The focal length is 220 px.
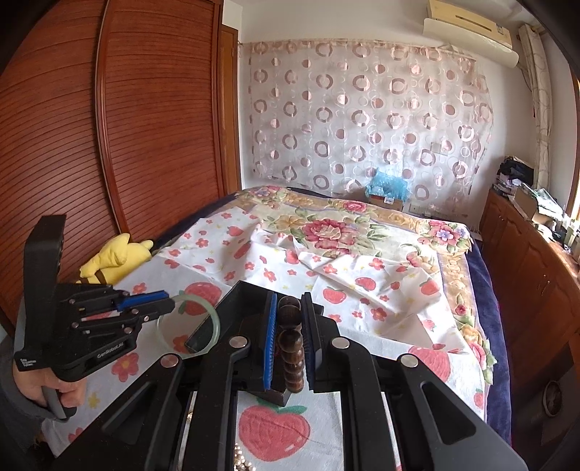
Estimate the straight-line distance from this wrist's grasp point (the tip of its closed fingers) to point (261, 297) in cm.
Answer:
18.7

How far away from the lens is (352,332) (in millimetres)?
301

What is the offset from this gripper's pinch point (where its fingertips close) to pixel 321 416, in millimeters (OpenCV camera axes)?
(36, 161, 69)

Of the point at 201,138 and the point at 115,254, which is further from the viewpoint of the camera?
the point at 201,138

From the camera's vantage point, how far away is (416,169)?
1628mm

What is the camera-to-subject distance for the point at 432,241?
3.283 ft

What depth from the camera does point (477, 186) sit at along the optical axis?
4.560 ft

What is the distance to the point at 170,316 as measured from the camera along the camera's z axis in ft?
1.04

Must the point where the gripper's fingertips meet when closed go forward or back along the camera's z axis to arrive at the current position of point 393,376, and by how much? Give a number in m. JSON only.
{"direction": "back", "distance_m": 0.067}

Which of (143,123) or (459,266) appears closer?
(143,123)

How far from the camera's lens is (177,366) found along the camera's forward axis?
2.40 inches

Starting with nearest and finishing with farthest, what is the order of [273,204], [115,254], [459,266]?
1. [115,254]
2. [459,266]
3. [273,204]

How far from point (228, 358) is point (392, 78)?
2.06 m

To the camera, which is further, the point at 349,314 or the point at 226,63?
the point at 226,63

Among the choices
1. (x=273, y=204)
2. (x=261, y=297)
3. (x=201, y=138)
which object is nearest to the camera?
(x=261, y=297)

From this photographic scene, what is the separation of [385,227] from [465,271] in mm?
491

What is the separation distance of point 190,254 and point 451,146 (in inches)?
78.43

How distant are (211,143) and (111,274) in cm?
93.6

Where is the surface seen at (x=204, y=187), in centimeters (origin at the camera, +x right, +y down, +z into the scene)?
(-49.3, -33.3, 121.3)

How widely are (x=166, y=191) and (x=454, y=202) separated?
215.2cm

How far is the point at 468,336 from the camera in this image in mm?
516

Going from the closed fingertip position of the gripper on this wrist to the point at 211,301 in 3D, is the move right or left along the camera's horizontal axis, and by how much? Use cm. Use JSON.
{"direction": "left", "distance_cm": 13.2}

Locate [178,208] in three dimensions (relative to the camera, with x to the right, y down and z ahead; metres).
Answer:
(-0.580, -0.188, 1.068)

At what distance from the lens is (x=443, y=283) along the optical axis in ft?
2.46

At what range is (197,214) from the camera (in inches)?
44.18

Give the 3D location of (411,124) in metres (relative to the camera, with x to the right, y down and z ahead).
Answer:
(1.016, -0.996, 1.453)

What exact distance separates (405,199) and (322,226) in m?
1.02
